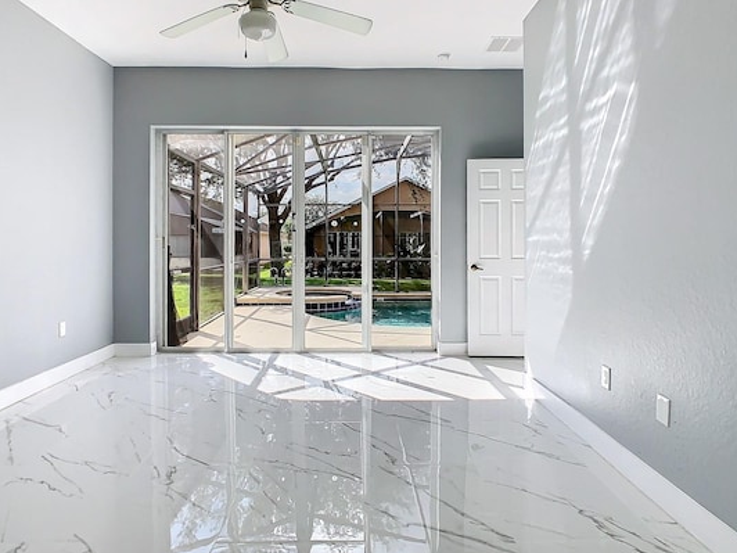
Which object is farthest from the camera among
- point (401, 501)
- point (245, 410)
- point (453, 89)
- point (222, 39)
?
point (453, 89)

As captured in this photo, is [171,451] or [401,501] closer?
[401,501]

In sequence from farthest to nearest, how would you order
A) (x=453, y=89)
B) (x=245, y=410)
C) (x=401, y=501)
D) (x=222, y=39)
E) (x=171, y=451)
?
1. (x=453, y=89)
2. (x=222, y=39)
3. (x=245, y=410)
4. (x=171, y=451)
5. (x=401, y=501)

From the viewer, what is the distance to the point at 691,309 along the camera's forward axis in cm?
204

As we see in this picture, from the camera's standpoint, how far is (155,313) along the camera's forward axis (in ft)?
16.9

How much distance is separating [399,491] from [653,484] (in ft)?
3.49

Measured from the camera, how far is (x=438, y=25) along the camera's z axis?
395 cm

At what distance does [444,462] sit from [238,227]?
11.0 ft

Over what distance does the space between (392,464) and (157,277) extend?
342 centimetres

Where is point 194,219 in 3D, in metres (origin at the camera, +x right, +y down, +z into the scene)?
(-1.75, -0.57, 5.27)

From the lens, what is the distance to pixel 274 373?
14.4ft

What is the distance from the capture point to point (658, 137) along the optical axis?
7.36ft

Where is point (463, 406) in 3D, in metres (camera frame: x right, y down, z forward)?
(0.62, 0.86, 3.58)

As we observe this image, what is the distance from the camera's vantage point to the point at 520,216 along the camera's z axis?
5.04m

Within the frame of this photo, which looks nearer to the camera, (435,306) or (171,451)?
(171,451)

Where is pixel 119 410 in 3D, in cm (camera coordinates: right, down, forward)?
(-158, 85, 337)

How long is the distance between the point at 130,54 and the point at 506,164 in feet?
11.5

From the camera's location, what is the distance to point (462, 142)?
199 inches

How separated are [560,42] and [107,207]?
4002 mm

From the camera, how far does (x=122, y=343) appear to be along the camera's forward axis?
16.4ft

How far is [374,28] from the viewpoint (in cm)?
399

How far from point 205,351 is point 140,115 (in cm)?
233
